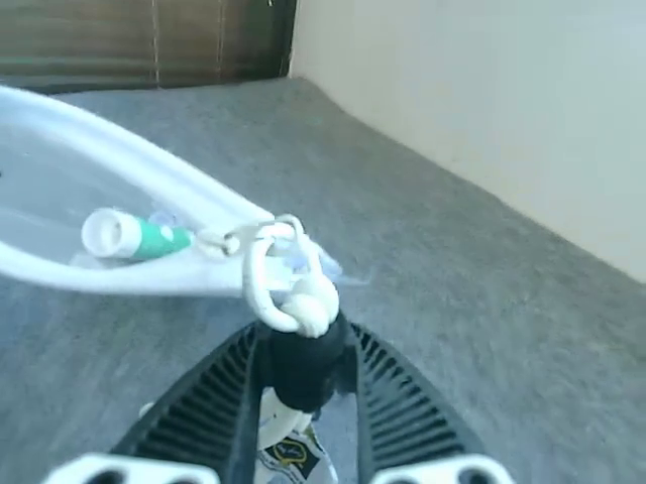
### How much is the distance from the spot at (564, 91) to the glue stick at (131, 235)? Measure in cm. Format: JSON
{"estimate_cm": 37.5}

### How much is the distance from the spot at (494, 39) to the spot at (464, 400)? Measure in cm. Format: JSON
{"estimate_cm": 34.0}

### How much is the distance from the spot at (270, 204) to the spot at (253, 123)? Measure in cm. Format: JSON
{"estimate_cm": 17.6}

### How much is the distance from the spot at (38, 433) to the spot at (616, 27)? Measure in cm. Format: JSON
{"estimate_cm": 45.8}

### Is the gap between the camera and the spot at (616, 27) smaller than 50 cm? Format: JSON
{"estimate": true}

